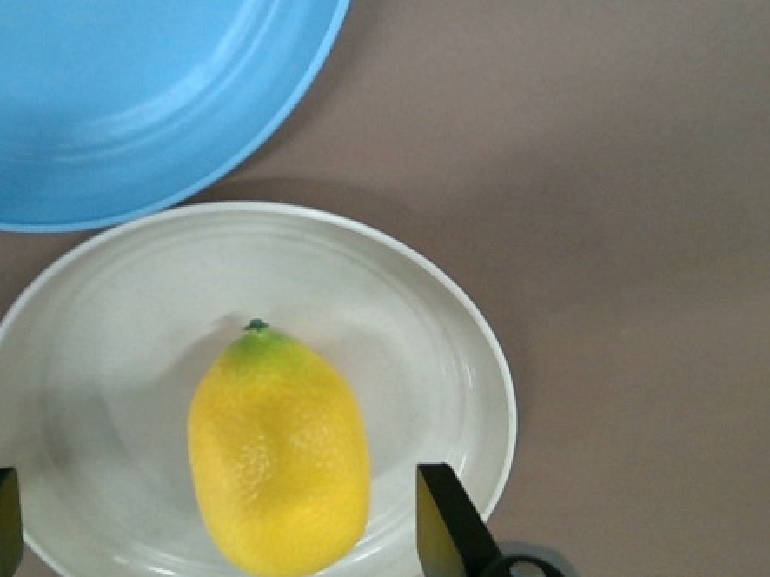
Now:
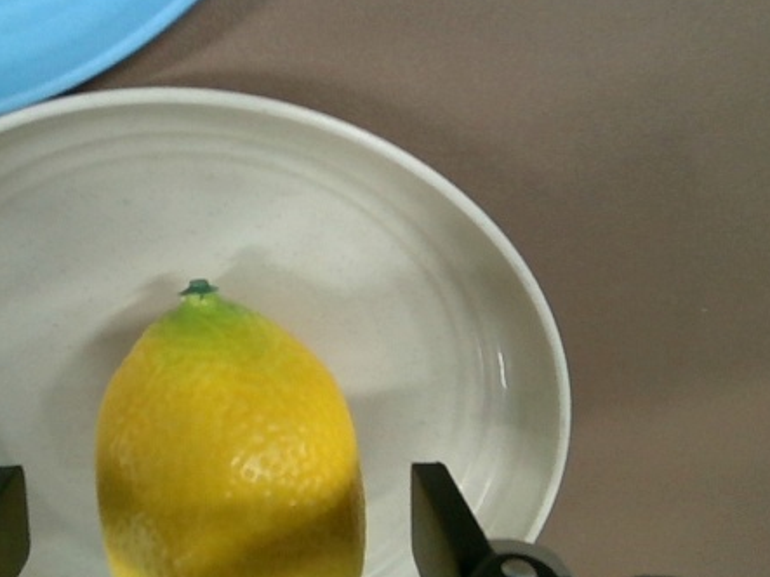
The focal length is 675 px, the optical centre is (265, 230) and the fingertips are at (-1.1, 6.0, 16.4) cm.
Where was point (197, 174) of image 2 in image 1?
[253, 245]
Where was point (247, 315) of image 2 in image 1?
[289, 343]
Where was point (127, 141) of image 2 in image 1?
[207, 227]
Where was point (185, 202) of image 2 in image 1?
[245, 264]
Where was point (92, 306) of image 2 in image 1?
[182, 335]
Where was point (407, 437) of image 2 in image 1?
[405, 425]
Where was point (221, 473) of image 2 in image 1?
[273, 445]
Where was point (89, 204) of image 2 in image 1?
[180, 266]
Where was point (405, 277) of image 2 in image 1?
[400, 313]
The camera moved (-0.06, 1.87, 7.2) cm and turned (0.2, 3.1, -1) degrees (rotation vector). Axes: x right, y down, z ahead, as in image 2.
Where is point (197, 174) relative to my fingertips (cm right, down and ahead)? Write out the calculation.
In image 1: (253, 245)
Lens distortion: small
Corrected for the turn = (253, 245) rotated by (-0.2, -3.1, 1) degrees = (216, 247)
Parallax in y = 247 − 174 = 73 px
Pixels from centre = 247 − 230 = 17 px
Depth = (focal length × move down − pixels from centre × move ahead) / parallax = (675 × 1.87 − 17 × 7.2) / 73 = (1262.25 − 122.4) / 73 = 1139.85 / 73 = 15.6 cm
Right of the camera = (x − centre x) × depth / focal length = (197 − 265) × 15.6 / 675 = -1.6 cm
Down from the camera = (y − centre y) × depth / focal length = (174 − 230) × 15.6 / 675 = -1.3 cm
From the fingertips = (right, down, depth) − fingertips = (-1.6, -1.3, 15.6) − (-1.1, 6.0, 16.4) = (-0.5, -7.3, -0.8) cm
Would the fingertips close on that exact spot? no
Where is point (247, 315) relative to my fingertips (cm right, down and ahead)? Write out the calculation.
In image 1: (289, 343)
Lens distortion: small
Corrected for the turn = (289, 343) rotated by (-0.2, -3.1, 1) degrees = (250, 345)
Parallax in y = 345 − 315 = 30 px
Pixels from centre = 345 − 230 = 115 px
Depth = (focal length × move down − pixels from centre × move ahead) / parallax = (675 × 1.87 − 115 × 7.2) / 30 = (1262.25 − 828) / 30 = 434.25 / 30 = 14.5 cm
Right of the camera = (x − centre x) × depth / focal length = (247 − 265) × 14.5 / 675 = -0.4 cm
Down from the camera = (y − centre y) × depth / focal length = (315 − 230) × 14.5 / 675 = 1.8 cm
From the fingertips = (right, down, depth) − fingertips = (-0.4, 1.8, 14.5) − (-1.1, 6.0, 16.4) = (0.7, -4.2, -1.9) cm
Would the fingertips close on that exact spot? no
